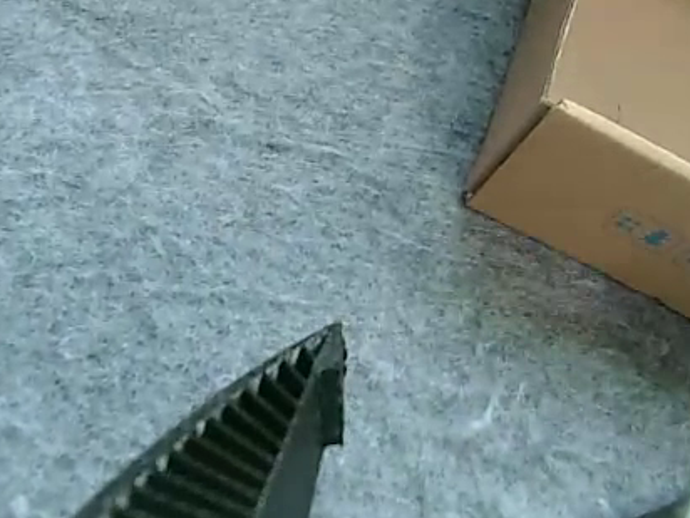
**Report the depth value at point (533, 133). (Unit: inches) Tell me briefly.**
The estimated depth of point (533, 133) from the camera is 7.1 in.

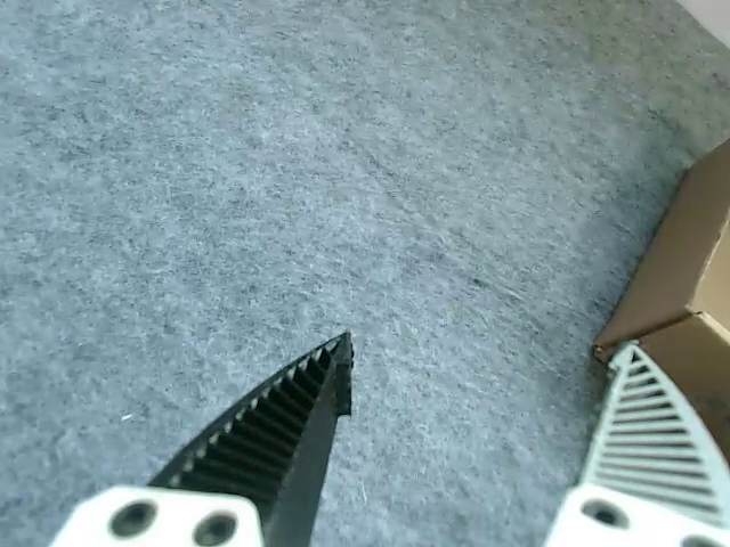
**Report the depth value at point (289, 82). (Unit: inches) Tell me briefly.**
The estimated depth of point (289, 82) from the camera is 8.9 in.

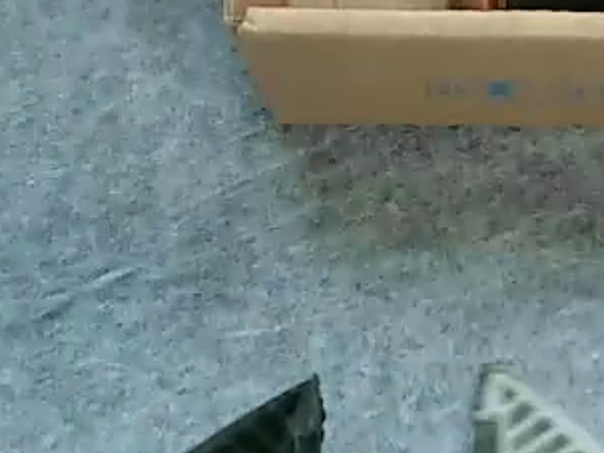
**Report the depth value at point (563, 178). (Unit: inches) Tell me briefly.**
The estimated depth of point (563, 178) from the camera is 7.4 in.

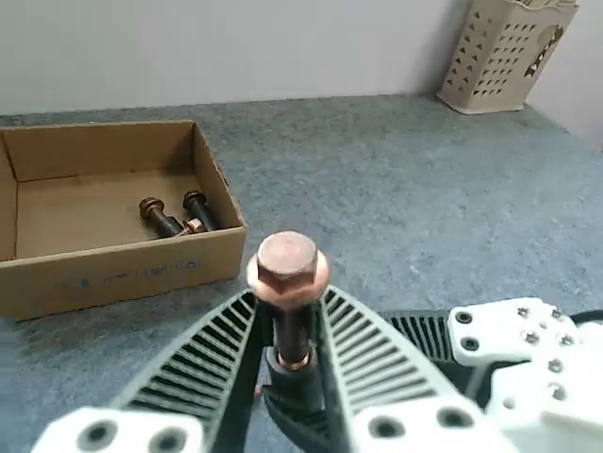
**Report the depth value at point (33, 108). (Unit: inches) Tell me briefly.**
The estimated depth of point (33, 108) from the camera is 16.8 in.

